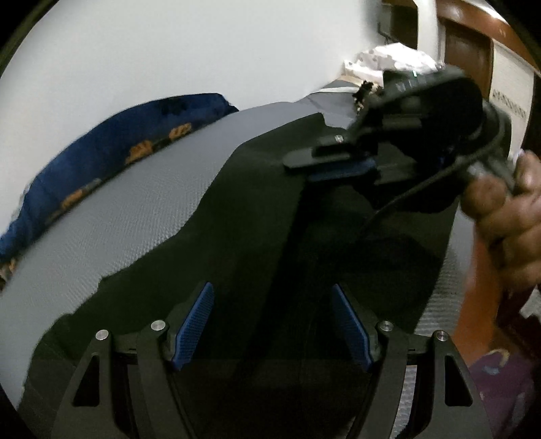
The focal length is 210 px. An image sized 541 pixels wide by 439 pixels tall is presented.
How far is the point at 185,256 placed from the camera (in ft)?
0.618

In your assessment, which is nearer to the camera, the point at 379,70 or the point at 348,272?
the point at 348,272

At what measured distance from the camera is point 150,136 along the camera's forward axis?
1.190 feet

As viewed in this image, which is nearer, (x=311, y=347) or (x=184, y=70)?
(x=311, y=347)

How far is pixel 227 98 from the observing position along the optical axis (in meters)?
0.515

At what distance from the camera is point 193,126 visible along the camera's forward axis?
427 millimetres

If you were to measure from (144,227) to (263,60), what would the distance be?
60.5 centimetres

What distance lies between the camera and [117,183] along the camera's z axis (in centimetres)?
32.6

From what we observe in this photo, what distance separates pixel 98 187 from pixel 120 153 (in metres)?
0.089

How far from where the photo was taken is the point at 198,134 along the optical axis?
42.3cm

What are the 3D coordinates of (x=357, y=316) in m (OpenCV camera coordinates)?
(0.039, 0.040, 0.082)

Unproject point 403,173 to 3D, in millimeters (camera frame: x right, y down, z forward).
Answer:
(107, -44, 140)

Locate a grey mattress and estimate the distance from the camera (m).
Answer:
[142,202], 0.276 m

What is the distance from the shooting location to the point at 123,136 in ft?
1.056

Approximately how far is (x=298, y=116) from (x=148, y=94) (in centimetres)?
38.4

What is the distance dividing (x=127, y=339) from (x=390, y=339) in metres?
0.111

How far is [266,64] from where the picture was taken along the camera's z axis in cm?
51.7

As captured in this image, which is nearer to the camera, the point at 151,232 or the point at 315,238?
the point at 315,238

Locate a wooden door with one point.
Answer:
(466,50)
